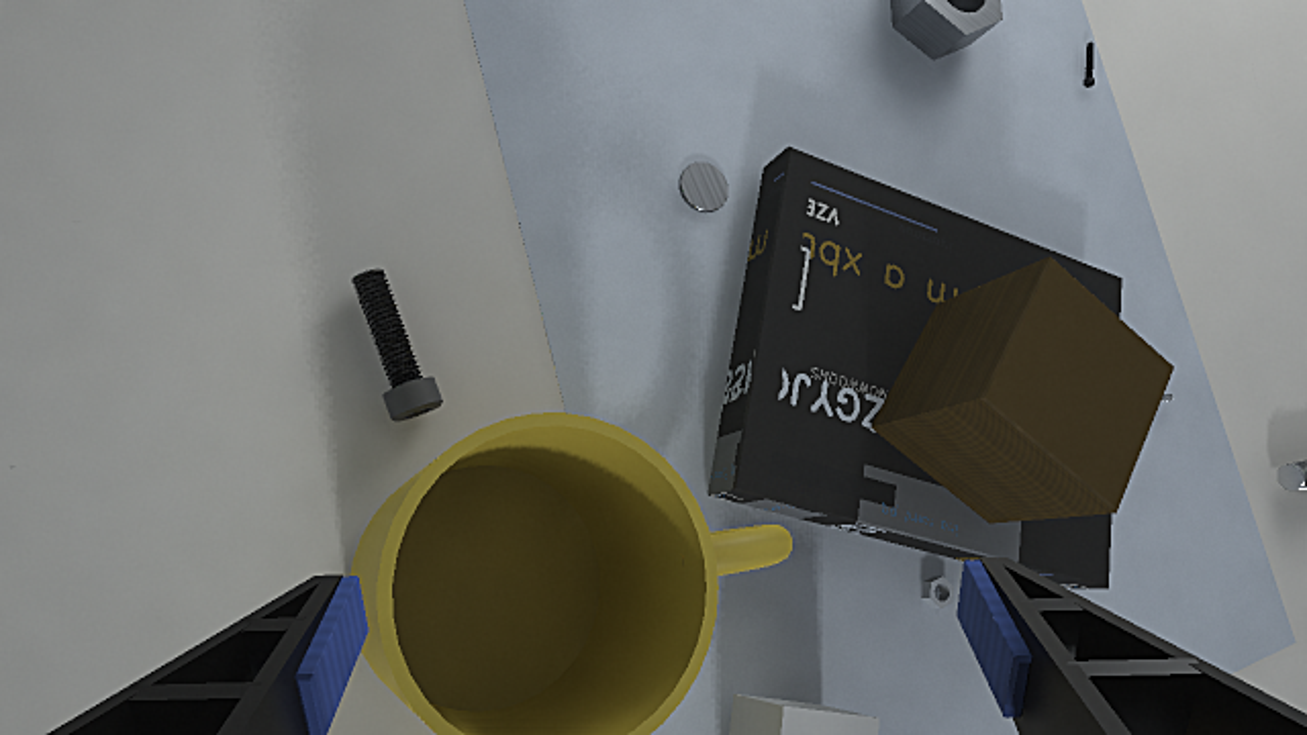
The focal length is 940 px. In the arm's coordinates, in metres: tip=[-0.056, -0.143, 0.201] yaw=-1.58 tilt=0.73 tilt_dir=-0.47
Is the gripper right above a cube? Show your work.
Cube: at (1026, 399)
Where the gripper would land if lowered straight down: (455, 588)
Gap right in the image ≈ 0.148 m
Gap up in the image ≈ 0.048 m
Image right, in the arm's axes = (cos(yaw), sin(yaw)) = (cos(-1.58), sin(-1.58)) = (-0.009, -1.000)
Image up, in the arm's axes = (-sin(yaw), cos(yaw)) = (1.000, -0.009)
Move = gap right * image right + gap up * image up = 0.148 * (-0.009, -1.000) + 0.048 * (1.000, -0.009) = (0.047, -0.148) m
Goal = tip + move = (-0.056, -0.143) + (0.047, -0.148) = (-0.009, -0.291) m
Length of the move = sqrt(0.047^2 + (-0.148)^2) = 0.155 m
Lined up (within 0.02 m)? 0.155 >= 0.02, so no
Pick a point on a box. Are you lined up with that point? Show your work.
Box: at (844, 356)
Where the gripper would land if lowered straight down: (455, 588)
Gap right in the image ≈ 0.124 m
Gap up in the image ≈ 0.072 m
Image right, in the arm's axes = (cos(yaw), sin(yaw)) = (cos(-1.58), sin(-1.58)) = (-0.009, -1.000)
Image up, in the arm's axes = (-sin(yaw), cos(yaw)) = (1.000, -0.009)
Move = gap right * image right + gap up * image up = 0.124 * (-0.009, -1.000) + 0.072 * (1.000, -0.009) = (0.071, -0.125) m
Goal = tip + move = (-0.056, -0.143) + (0.071, -0.125) = (0.015, -0.268) m
Length of the move = sqrt(0.071^2 + (-0.125)^2) = 0.144 m
Lined up (within 0.02 m)? 0.144 >= 0.02, so no
